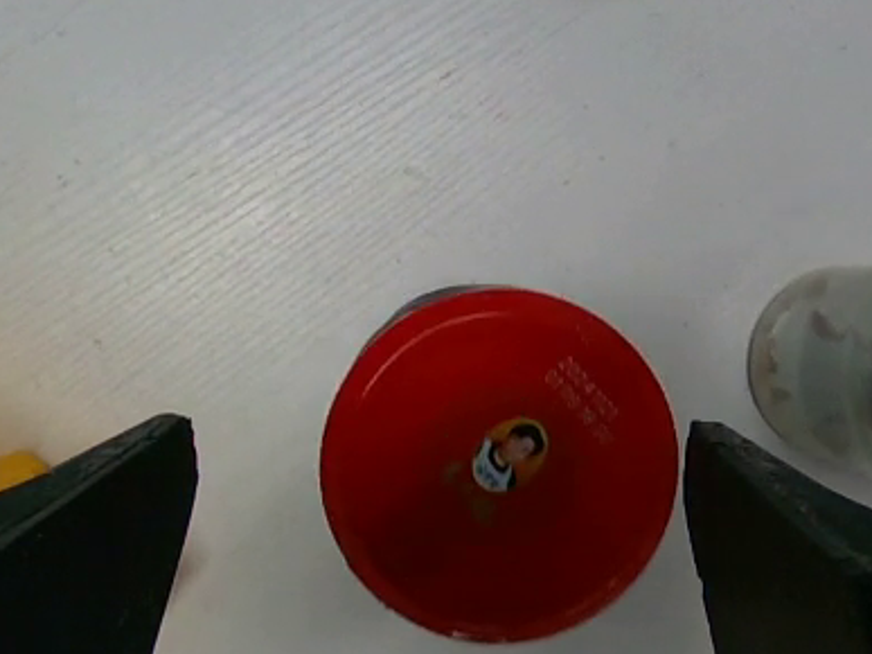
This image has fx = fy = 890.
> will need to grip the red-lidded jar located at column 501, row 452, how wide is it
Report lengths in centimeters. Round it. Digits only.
7
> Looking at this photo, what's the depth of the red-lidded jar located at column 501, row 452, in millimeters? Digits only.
161
